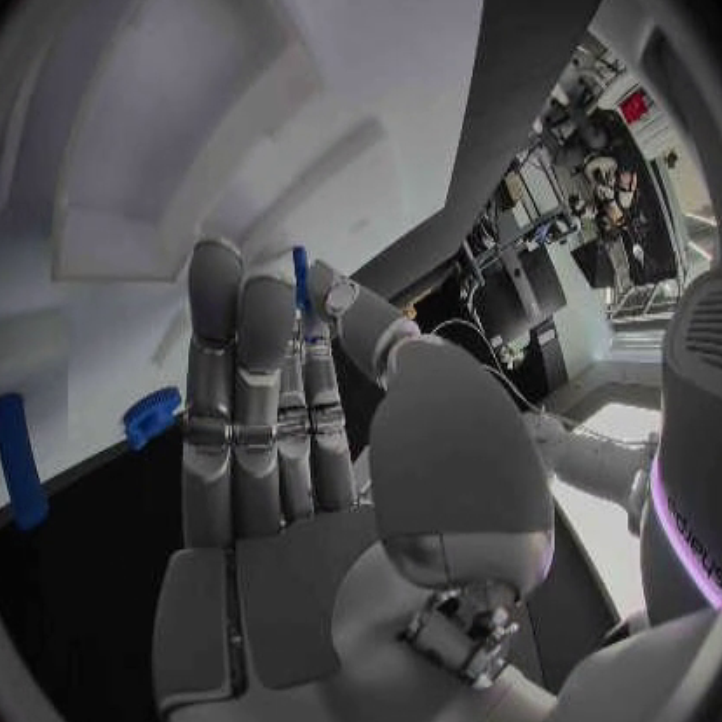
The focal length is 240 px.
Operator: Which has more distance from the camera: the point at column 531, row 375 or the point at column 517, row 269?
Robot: the point at column 531, row 375
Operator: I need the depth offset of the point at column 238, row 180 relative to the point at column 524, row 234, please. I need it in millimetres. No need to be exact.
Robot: -916 mm
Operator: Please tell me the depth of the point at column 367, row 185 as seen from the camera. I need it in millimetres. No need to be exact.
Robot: 115 mm
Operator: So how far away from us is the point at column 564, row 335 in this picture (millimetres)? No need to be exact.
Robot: 2667 mm
